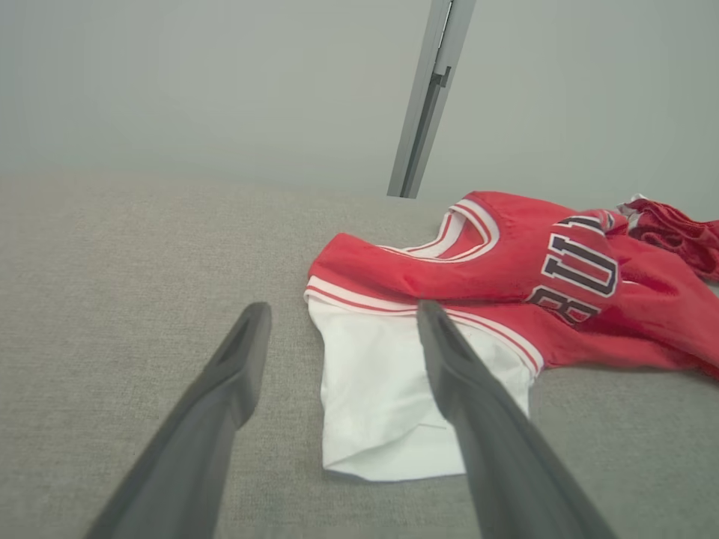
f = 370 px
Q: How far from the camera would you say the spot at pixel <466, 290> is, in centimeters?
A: 23.8 centimeters.
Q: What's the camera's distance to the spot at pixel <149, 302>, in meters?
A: It's roughly 0.222 meters from the lens.
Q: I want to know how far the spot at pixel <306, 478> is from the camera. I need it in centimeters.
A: Looks like 16.0 centimeters.
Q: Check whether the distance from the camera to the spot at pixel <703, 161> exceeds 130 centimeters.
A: Nope
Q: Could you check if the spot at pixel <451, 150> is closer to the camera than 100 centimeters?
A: Yep
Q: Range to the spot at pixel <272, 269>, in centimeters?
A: I'd estimate 27.2 centimeters.
